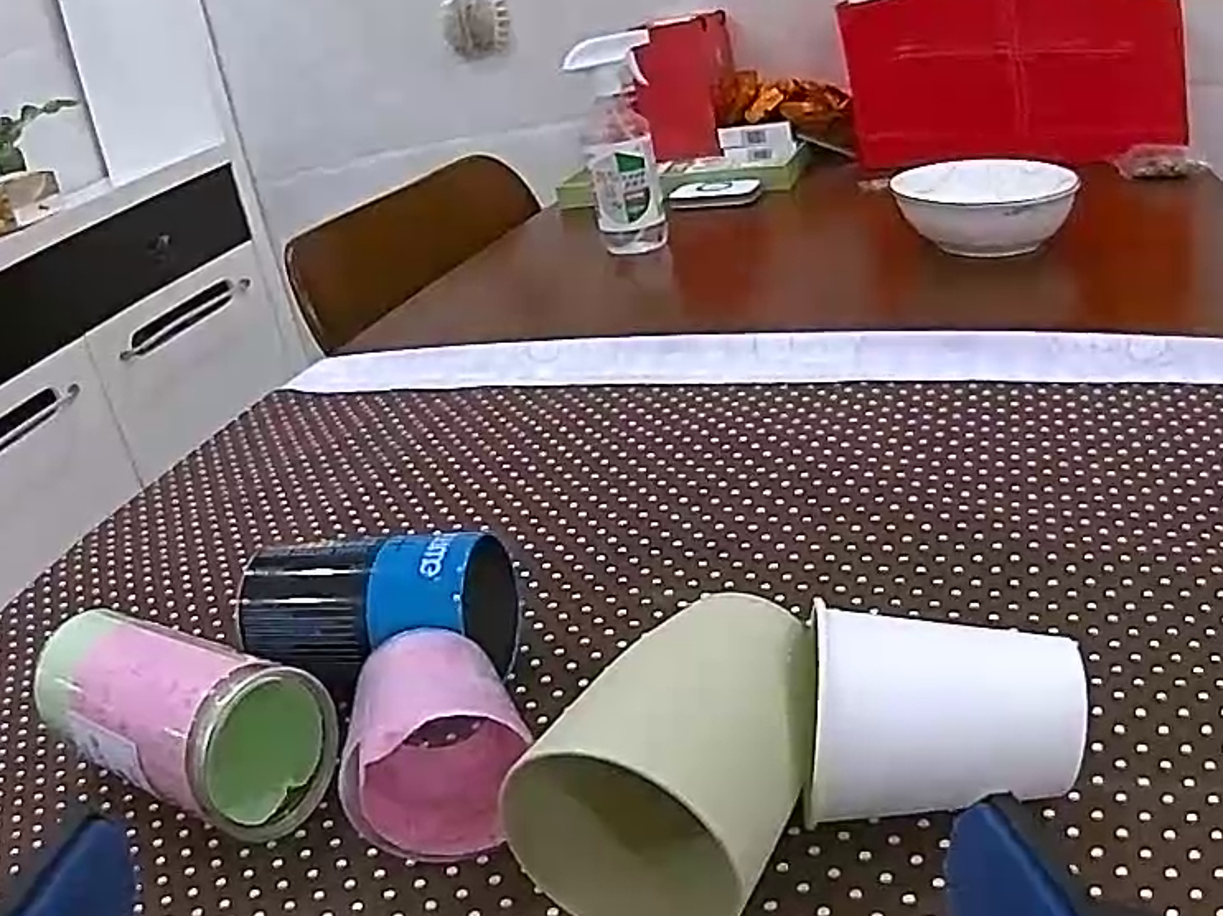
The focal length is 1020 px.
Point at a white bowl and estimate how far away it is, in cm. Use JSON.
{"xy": [978, 210], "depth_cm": 73.5}
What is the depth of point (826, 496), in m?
0.500
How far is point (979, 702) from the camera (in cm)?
28.4
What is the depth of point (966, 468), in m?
0.494
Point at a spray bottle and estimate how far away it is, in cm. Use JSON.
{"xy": [620, 150], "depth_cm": 92.3}
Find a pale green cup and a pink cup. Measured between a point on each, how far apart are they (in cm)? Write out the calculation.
Pale green cup: at (676, 775), depth ≈ 26.1 cm
Pink cup: at (437, 738), depth ≈ 35.0 cm
Offset in the image plane ≈ 7.2 cm
Depth offset = 35.0 - 26.1 = 8.9 cm
Straight-line distance = √(offset in the image plane² + depth offset²) = √(7.2² + 8.9²) = 11.4 cm
